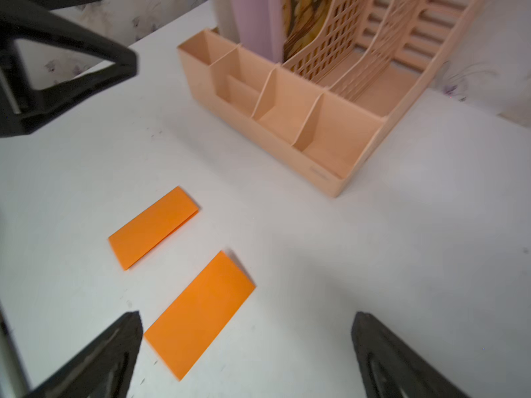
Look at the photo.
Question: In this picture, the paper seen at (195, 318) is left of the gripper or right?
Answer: Left.

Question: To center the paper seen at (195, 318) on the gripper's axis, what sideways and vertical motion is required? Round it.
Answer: Left 0.06 metres and down 0.14 metres.

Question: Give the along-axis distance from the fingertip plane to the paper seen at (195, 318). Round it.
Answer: 0.11 metres.

